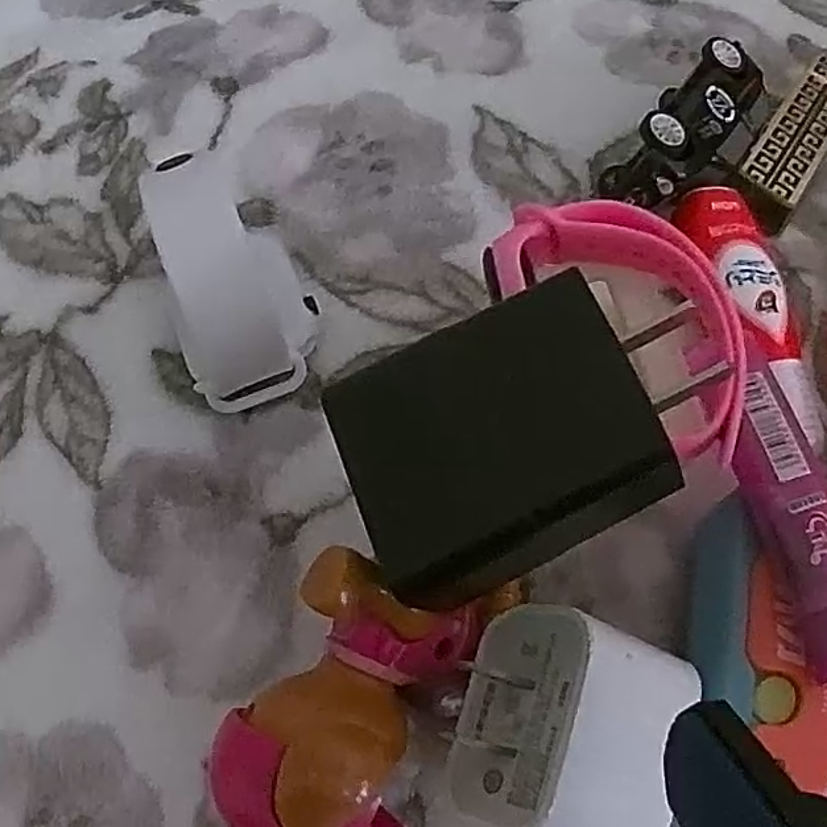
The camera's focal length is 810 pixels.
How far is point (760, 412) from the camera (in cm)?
15.5
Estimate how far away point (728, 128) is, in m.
0.186
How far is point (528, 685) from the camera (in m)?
0.136
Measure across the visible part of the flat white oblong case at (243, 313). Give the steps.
Actual span ≈ 6.2 cm
Opposite edges: (200, 151), (267, 402)
Span in pixels = sqrt((267 - 200)^2 + (402 - 151)^2) = 260 px
